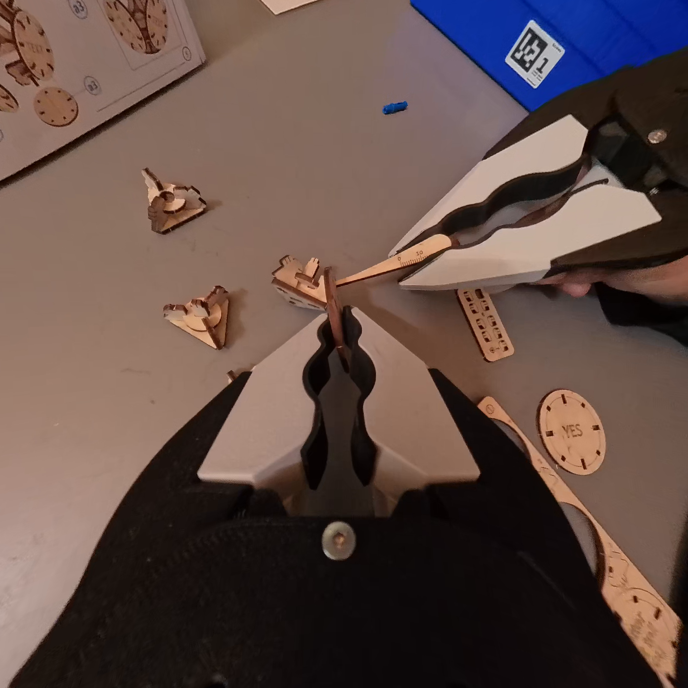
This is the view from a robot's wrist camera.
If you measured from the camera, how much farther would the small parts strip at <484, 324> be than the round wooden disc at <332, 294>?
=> 7.0 centimetres
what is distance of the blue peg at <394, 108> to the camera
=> 23.2 centimetres
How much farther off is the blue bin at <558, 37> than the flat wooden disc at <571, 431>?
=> 5.2 centimetres
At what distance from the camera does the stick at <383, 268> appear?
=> 14.6 centimetres
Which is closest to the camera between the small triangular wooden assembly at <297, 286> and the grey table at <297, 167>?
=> the small triangular wooden assembly
